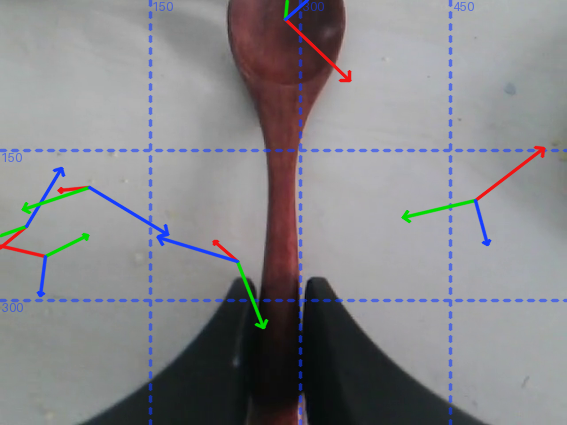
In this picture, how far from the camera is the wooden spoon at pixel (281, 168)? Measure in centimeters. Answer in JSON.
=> {"estimate_cm": 13.0}
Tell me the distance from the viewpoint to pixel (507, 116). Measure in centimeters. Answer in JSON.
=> {"estimate_cm": 15.5}
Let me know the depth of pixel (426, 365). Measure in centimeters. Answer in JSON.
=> {"estimate_cm": 13.0}
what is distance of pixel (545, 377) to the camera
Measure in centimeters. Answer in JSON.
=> {"estimate_cm": 12.8}
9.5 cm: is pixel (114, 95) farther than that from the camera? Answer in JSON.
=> {"estimate": true}
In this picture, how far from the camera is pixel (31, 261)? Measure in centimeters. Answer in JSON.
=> {"estimate_cm": 14.7}
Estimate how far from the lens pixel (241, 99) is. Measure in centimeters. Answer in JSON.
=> {"estimate_cm": 16.2}
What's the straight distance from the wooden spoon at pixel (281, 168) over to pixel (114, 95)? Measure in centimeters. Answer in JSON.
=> {"estimate_cm": 7.7}
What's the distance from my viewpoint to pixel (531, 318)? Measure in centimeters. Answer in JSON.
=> {"estimate_cm": 13.3}
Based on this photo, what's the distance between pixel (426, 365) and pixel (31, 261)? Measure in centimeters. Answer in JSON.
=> {"estimate_cm": 13.0}
